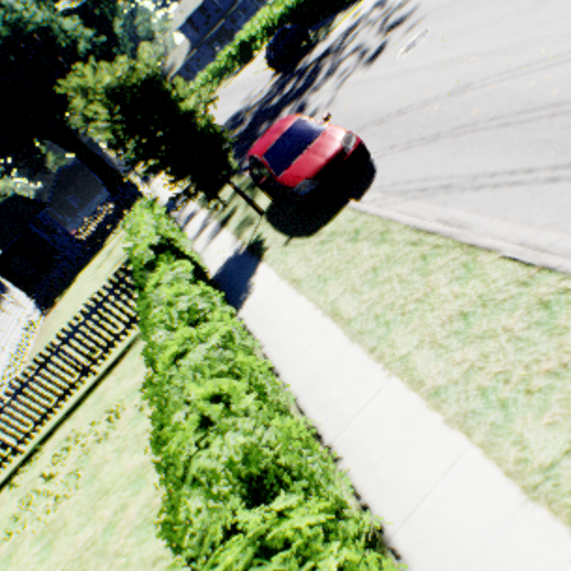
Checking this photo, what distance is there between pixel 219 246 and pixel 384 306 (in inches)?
403

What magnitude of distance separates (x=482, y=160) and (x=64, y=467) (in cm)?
1169

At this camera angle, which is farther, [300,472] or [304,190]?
[304,190]

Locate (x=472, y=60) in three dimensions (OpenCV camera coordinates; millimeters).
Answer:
(4065, -4796, 12665)

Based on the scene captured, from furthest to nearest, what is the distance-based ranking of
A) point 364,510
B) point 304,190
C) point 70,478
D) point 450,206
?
point 70,478, point 304,190, point 450,206, point 364,510

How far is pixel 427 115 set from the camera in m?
12.5

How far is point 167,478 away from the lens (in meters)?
5.67

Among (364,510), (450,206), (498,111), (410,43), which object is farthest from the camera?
(410,43)

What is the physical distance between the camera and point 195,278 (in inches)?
511

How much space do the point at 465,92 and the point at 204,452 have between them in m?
9.31

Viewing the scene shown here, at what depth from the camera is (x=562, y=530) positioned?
159 inches

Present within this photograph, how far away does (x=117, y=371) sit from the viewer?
1713 centimetres

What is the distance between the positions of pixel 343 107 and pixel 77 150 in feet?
156

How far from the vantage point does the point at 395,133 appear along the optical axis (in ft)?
43.2

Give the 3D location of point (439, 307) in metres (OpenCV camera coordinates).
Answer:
(1.90, 0.28, 7.12)

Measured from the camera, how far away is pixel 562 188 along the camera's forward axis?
706 cm

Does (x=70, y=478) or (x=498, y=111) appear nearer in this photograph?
(x=498, y=111)

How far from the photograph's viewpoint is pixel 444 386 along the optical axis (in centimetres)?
606

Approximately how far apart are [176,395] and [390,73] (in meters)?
13.5

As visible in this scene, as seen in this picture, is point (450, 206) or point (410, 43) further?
point (410, 43)

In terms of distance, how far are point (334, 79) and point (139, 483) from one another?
1713 cm

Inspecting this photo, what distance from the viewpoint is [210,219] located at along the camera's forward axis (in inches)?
845

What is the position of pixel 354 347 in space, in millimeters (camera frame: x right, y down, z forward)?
(974, 848, 8029)
